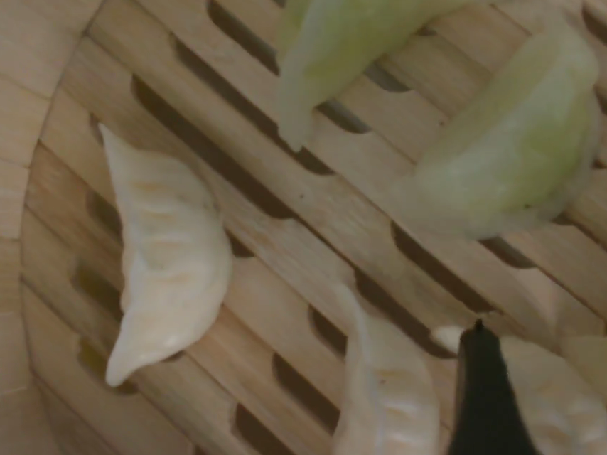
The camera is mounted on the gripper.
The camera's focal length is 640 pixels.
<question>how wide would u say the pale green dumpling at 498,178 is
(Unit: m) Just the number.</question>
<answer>0.031</answer>
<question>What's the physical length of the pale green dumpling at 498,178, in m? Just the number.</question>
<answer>0.049</answer>
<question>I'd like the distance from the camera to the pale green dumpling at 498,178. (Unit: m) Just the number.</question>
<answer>0.144</answer>
